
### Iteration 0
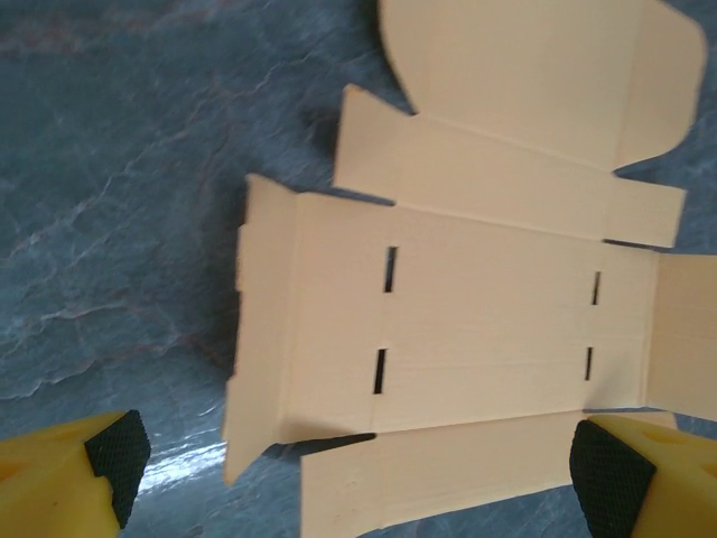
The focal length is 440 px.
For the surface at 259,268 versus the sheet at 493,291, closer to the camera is the surface at 259,268.

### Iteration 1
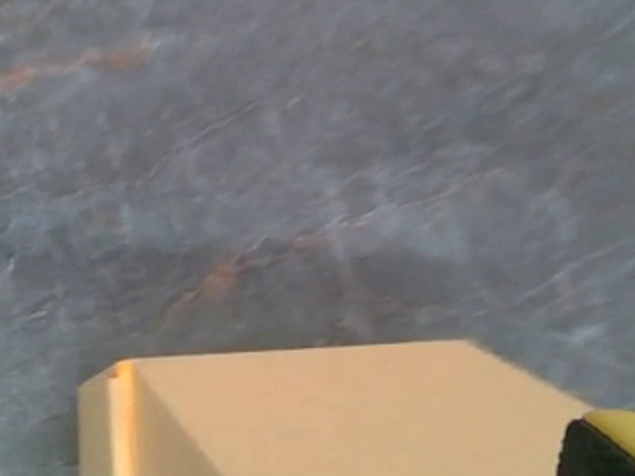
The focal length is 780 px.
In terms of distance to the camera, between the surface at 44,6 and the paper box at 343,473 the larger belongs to the surface at 44,6.
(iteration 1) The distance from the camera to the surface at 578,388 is forty centimetres.
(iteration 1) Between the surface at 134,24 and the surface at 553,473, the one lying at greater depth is the surface at 134,24.
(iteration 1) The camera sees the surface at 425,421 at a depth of twenty-four centimetres.
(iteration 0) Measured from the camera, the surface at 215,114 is fifteen centimetres away.
